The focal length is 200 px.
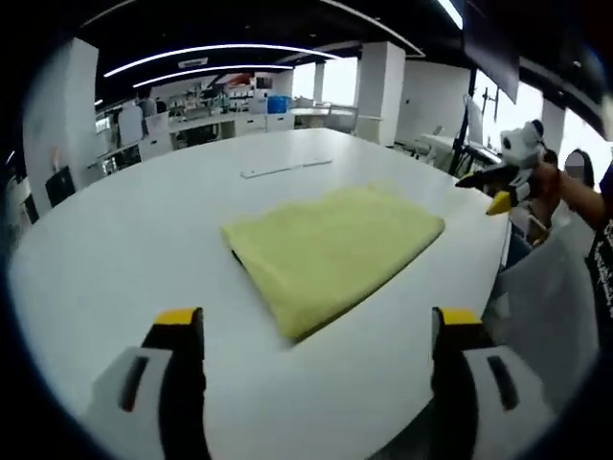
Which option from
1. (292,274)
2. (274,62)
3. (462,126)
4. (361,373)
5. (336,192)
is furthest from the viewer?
(274,62)

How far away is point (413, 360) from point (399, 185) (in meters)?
0.488

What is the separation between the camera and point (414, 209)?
0.434 m

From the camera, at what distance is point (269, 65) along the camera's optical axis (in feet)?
17.026

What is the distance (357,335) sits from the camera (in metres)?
0.198

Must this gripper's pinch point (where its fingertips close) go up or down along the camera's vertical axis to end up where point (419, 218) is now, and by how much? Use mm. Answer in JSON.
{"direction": "up", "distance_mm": 71}

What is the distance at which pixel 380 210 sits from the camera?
416 millimetres

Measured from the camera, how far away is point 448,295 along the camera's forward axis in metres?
0.239

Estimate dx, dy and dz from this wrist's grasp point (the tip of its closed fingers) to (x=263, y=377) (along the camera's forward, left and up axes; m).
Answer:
(0.029, 0.048, -0.096)

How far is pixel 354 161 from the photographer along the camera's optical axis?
68.9cm

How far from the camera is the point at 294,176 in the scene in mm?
537

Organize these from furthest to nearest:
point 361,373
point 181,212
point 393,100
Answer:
1. point 393,100
2. point 181,212
3. point 361,373

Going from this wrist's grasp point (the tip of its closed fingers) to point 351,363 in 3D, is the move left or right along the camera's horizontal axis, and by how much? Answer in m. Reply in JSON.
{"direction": "right", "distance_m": 0.040}

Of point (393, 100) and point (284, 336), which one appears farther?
point (393, 100)

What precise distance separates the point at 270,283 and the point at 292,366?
4.37 inches

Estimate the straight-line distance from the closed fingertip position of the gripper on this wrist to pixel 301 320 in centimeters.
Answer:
10.3

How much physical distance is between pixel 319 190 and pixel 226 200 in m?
0.217

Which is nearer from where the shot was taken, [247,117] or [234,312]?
[234,312]

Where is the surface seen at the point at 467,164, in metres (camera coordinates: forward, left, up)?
(1.596, -1.581, 0.653)

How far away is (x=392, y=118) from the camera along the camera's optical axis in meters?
4.045

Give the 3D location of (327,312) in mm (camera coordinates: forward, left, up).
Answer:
(221, -13, -99)

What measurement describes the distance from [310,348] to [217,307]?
12.1cm

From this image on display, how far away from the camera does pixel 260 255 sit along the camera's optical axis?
0.282 m

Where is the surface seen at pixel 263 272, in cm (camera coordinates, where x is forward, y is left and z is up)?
(25.9, 6.9, -6.0)

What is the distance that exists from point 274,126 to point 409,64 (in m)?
4.422

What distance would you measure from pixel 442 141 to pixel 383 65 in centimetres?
282.9

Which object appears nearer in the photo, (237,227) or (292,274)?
(292,274)
